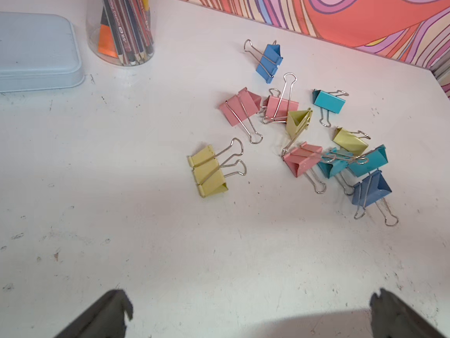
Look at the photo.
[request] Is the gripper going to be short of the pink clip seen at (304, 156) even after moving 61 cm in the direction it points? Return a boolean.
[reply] False
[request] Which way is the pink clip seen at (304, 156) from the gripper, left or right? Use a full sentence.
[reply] To bring the tool in line with the pink clip seen at (304, 156), nudge it right.
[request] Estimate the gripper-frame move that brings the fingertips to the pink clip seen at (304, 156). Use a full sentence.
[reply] Using the gripper's own axes, the move from the fingertips to the pink clip seen at (304, 156) is 8.1 cm to the right, 7.6 cm down and 26.5 cm forward.
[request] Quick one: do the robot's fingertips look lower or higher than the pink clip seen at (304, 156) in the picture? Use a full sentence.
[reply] In the picture, the robot's fingertips appear lower than the pink clip seen at (304, 156).
